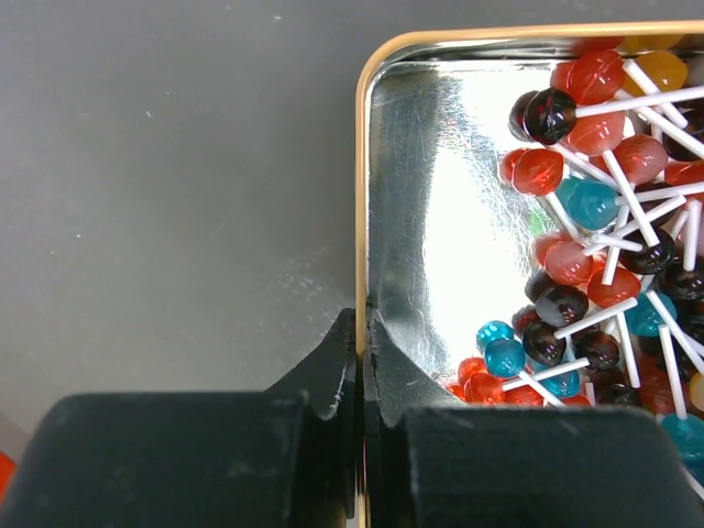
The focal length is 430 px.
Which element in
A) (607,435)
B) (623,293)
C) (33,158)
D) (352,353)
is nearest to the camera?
(607,435)

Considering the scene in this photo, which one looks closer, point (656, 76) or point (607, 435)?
point (607, 435)

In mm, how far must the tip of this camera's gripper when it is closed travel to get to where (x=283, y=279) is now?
34

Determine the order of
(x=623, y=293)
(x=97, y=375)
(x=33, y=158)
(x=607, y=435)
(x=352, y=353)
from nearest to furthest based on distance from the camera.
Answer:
(x=607, y=435) → (x=352, y=353) → (x=623, y=293) → (x=33, y=158) → (x=97, y=375)

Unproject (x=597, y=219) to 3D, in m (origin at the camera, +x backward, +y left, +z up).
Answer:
(-0.126, -0.071, 0.013)

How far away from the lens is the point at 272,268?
0.16 m

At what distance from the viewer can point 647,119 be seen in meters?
0.12

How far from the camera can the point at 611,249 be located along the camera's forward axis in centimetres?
13.0

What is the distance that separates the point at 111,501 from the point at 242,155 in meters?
0.13

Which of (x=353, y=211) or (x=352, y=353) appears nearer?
(x=352, y=353)

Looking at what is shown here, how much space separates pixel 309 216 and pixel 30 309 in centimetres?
13.0

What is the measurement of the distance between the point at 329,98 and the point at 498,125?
5.4 cm

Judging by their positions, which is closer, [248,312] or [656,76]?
[656,76]

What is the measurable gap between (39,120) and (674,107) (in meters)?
0.20

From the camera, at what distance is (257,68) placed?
0.14 m

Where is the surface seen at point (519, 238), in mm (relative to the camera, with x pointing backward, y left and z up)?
(-142, -54, 9)

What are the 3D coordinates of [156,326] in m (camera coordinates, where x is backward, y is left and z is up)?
(-0.175, 0.082, -0.025)

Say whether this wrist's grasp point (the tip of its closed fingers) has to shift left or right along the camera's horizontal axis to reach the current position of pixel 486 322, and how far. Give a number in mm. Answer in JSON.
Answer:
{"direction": "right", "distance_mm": 45}

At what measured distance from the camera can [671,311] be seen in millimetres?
135

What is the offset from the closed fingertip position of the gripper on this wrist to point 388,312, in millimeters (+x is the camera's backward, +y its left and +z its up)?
(-8, -10, 2)

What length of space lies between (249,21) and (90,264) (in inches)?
4.35

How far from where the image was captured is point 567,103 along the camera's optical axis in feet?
0.38

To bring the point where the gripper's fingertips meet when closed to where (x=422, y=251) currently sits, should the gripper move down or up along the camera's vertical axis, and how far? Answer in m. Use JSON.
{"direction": "up", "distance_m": 0.024}

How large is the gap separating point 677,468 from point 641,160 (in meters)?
0.12

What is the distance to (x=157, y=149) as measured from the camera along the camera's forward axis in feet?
0.49

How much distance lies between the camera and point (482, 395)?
5.89 inches

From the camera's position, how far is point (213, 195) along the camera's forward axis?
0.503 feet
